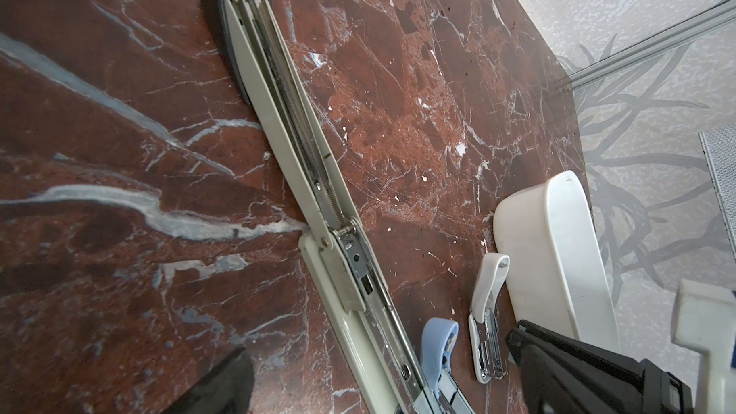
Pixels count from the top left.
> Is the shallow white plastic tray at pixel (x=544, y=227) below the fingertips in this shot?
no
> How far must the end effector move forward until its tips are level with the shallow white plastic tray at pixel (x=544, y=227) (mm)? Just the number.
159
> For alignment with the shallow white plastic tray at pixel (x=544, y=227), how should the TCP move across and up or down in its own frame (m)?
0.15 to the right, 0.04 down
